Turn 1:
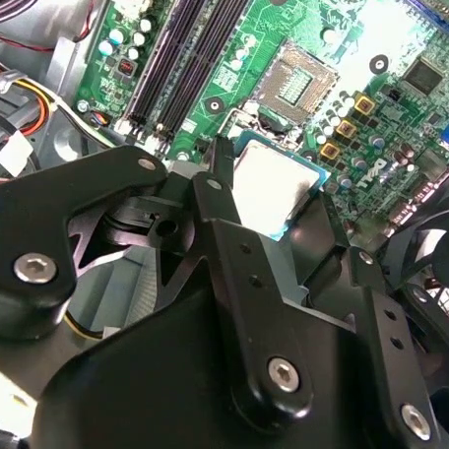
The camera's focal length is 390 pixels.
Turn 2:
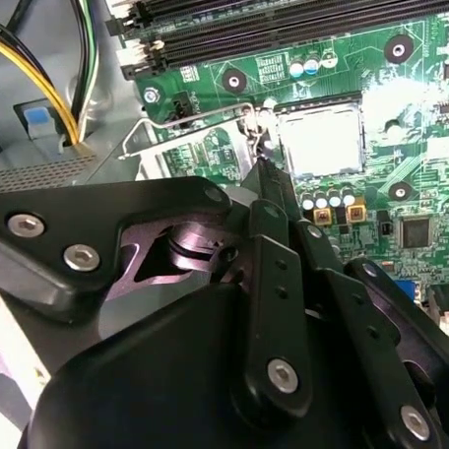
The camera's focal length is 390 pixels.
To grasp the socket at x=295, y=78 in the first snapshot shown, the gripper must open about 39 mm.
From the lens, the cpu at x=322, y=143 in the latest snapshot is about 193 mm away.
